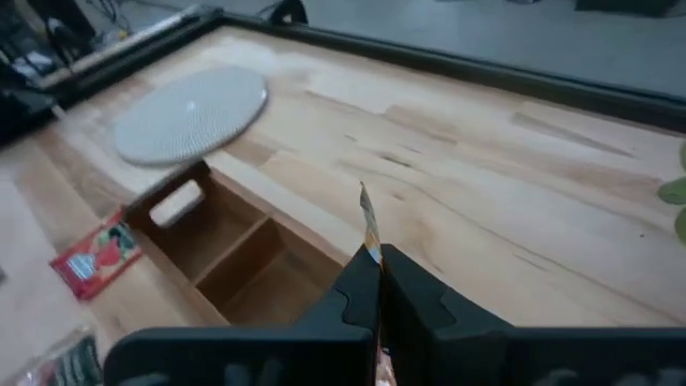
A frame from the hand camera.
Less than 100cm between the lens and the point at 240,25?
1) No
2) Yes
2)
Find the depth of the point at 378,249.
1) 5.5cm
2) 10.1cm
2)
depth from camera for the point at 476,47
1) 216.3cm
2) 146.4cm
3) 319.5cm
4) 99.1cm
1)
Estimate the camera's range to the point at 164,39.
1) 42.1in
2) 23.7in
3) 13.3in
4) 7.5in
2)
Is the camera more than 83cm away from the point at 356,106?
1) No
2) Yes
1)
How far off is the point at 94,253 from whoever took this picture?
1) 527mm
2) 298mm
2)
